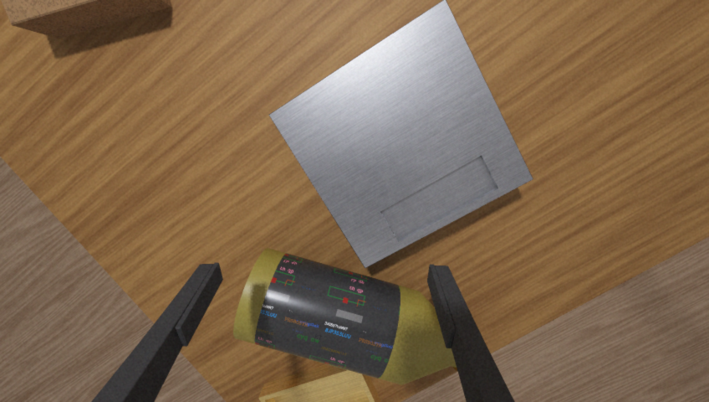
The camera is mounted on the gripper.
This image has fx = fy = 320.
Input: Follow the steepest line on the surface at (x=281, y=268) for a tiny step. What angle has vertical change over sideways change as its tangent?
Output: 69 degrees
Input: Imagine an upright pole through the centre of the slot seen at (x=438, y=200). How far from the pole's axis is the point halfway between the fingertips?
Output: 7.0 cm
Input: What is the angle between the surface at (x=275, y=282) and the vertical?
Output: 41 degrees
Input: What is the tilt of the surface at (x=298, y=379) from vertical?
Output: 0 degrees
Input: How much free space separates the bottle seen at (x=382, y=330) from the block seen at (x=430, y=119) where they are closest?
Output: 0.9 cm
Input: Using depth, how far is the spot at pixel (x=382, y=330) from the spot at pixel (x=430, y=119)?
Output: 14.1 cm
